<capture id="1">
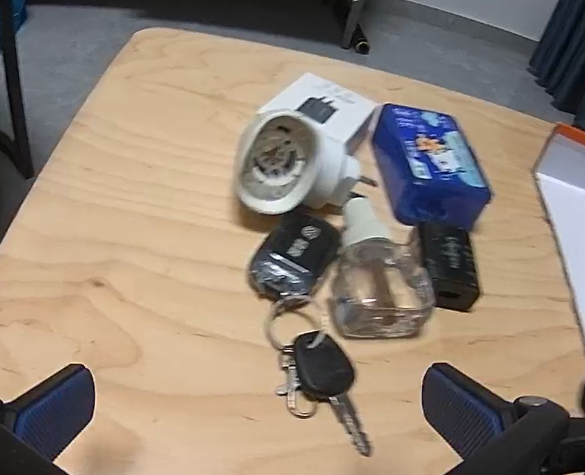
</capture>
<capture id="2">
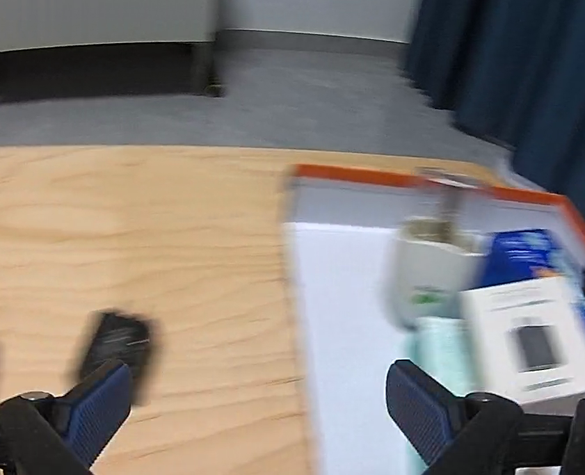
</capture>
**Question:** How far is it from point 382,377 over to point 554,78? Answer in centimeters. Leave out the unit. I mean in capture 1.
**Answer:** 160.8

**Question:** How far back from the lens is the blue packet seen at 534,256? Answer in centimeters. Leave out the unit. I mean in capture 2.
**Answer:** 30.0

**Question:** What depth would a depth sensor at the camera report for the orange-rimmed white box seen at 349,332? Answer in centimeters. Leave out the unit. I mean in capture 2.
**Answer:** 30.1

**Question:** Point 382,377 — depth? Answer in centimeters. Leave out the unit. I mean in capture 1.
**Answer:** 22.6

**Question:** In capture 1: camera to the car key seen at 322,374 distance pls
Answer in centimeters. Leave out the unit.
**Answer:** 21.3

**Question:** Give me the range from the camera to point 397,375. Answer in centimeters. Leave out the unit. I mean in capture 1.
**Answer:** 22.9

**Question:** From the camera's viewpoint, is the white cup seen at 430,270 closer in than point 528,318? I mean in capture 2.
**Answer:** No

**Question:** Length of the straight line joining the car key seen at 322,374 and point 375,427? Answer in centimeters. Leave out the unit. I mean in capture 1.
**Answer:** 3.3

